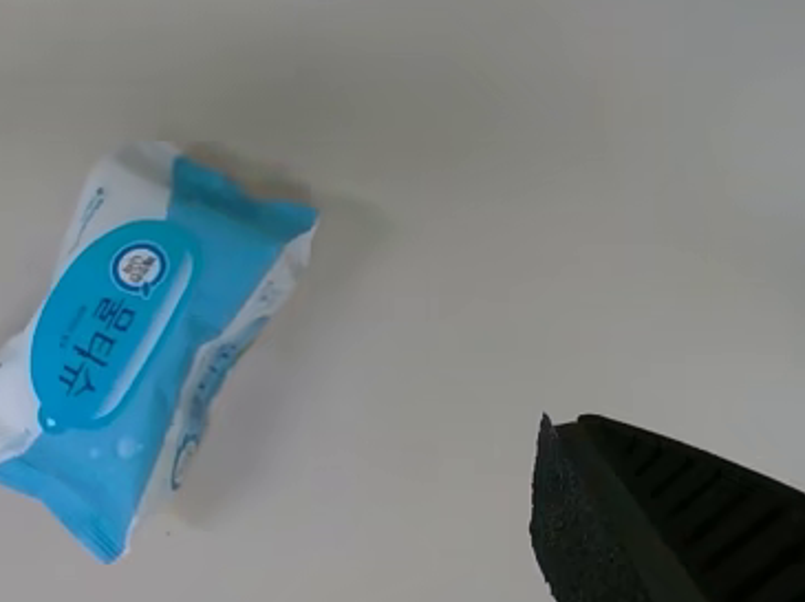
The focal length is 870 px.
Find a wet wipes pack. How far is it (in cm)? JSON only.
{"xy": [84, 415], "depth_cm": 29.6}
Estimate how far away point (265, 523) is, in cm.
34.1
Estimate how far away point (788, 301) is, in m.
0.337
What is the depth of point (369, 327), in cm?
34.9
